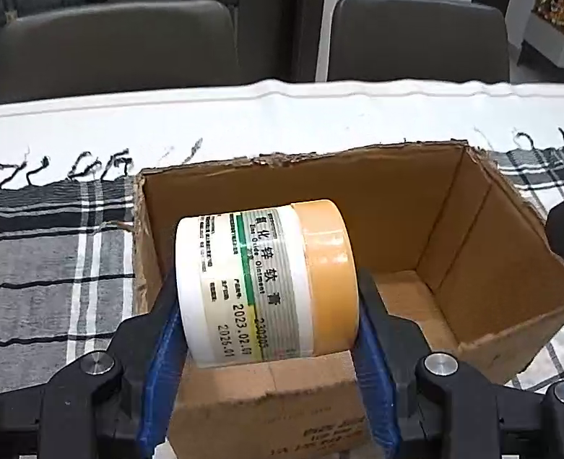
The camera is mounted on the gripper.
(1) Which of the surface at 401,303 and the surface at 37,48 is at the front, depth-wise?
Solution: the surface at 401,303
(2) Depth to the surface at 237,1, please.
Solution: 59.2 inches
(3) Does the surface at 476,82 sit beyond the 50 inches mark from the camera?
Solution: no
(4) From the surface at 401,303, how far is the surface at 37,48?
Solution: 22.8 inches
